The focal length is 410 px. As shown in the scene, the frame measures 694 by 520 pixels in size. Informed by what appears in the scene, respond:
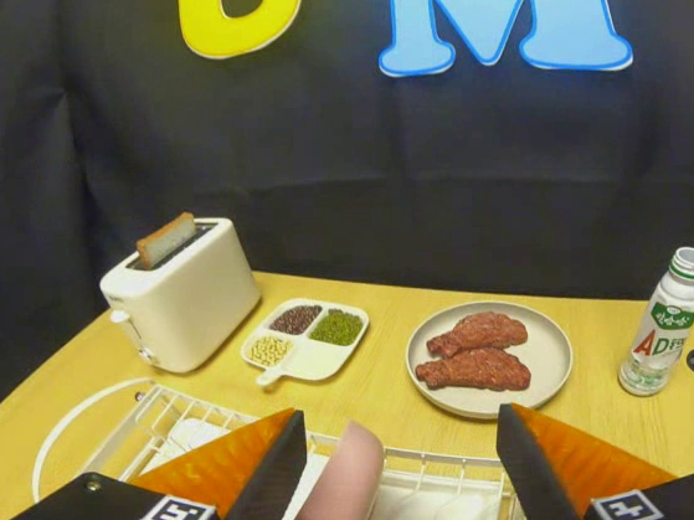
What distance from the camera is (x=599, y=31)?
0.383 metres

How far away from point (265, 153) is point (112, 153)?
1.498 ft

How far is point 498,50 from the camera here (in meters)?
0.462

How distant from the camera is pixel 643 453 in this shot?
0.875 feet

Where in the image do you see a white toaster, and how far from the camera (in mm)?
(181,293), 516 mm

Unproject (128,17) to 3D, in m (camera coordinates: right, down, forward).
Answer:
(-0.509, -0.593, 0.640)

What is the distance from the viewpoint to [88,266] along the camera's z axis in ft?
3.215

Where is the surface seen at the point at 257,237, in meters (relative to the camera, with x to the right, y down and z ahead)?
(-0.177, -0.049, 0.787)

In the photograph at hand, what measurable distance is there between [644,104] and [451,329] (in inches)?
17.66

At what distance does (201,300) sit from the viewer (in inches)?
21.61

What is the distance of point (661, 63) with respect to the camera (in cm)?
36.2

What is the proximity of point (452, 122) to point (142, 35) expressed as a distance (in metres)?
0.685

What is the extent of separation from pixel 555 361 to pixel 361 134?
465 millimetres

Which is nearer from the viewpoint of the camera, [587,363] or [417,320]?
[587,363]

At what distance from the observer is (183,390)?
1.635ft

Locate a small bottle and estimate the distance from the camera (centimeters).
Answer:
[663,324], 28.7 centimeters

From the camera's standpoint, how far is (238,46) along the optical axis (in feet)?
2.009

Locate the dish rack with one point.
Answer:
(417, 467)

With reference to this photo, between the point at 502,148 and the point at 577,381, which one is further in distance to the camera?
the point at 502,148

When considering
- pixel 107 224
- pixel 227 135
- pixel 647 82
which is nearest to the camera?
pixel 647 82
